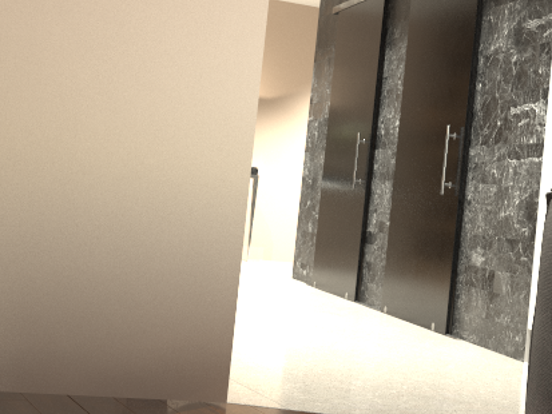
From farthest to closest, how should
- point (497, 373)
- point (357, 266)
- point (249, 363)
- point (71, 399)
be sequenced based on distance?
point (357, 266), point (497, 373), point (249, 363), point (71, 399)

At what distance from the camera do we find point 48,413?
3170 mm

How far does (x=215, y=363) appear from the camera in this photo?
356cm

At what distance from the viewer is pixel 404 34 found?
7.21 metres

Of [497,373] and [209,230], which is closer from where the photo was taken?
[209,230]

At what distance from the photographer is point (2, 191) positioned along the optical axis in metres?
3.39

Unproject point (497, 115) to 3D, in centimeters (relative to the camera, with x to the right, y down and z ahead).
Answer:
(110, -45, 575)

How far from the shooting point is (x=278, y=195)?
11.3m

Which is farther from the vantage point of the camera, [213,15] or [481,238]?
[481,238]

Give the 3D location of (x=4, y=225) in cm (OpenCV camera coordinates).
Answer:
(-77, 5, 340)

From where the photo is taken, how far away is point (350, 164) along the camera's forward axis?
7.87 metres

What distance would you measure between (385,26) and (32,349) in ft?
15.1

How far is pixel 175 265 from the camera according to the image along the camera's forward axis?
11.5 feet

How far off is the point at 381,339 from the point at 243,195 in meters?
2.22

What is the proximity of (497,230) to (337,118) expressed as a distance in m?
2.82

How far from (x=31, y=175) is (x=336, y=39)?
5486 millimetres

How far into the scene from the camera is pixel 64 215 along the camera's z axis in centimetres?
344

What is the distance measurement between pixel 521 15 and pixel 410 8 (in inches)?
59.0

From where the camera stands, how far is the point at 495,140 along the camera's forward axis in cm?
575

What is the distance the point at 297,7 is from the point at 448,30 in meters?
5.07

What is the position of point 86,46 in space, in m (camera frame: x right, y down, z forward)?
(-0.55, -0.47, 3.43)

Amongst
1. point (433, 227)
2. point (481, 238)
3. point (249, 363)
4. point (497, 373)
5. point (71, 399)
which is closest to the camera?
point (71, 399)

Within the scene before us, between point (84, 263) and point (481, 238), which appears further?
point (481, 238)
